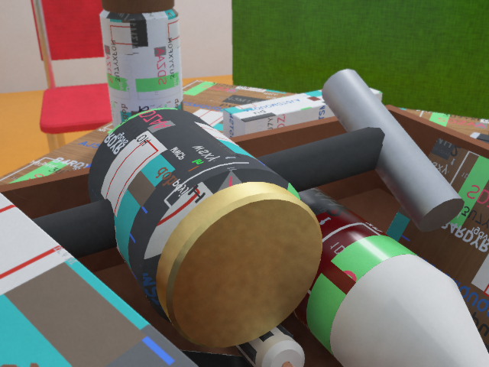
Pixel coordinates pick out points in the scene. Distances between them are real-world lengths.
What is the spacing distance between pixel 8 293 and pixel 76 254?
0.116 m

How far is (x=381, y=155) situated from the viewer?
0.287 m

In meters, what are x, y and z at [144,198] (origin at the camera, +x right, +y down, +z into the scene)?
(-0.044, 0.007, 0.229)

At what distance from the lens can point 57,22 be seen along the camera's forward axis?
179.8 cm

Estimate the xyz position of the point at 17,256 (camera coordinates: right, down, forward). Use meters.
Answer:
(-0.064, 0.020, 0.145)

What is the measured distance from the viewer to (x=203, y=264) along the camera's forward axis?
208 mm

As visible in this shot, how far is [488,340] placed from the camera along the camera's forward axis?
0.856 feet

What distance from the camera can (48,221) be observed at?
246 mm

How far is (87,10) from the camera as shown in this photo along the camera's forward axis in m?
1.809

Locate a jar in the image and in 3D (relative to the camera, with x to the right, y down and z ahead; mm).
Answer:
[205, 227], at (-15, 17, 202)

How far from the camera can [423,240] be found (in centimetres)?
30.2

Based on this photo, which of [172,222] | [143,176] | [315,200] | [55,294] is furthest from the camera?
[315,200]

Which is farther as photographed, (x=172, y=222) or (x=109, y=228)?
(x=109, y=228)

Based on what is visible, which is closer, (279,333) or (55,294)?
(55,294)

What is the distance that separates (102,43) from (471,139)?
1.714m

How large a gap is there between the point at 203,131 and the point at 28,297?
14.7 cm

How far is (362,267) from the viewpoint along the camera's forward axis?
0.809 ft

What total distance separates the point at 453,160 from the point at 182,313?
0.599 ft
